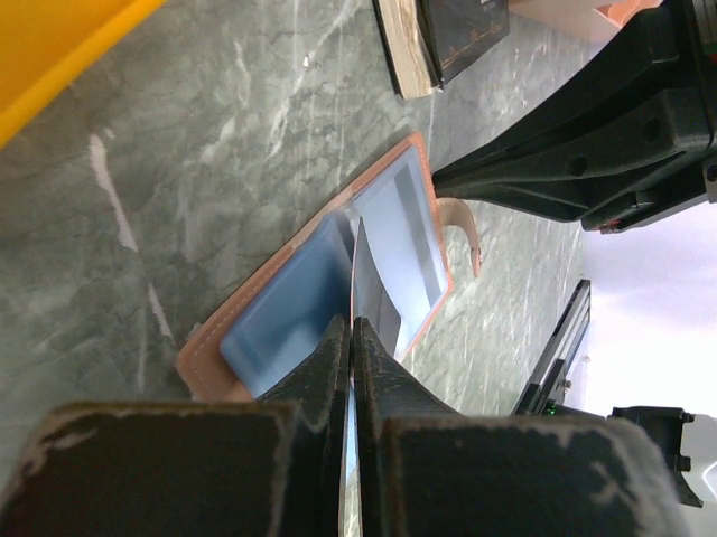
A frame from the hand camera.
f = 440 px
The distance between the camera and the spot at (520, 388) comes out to 45 cm.
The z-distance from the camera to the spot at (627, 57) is 16 cm.
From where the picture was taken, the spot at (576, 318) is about 64 cm away.
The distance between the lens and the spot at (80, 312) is 11 cm.
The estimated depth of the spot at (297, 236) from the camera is 17 cm.
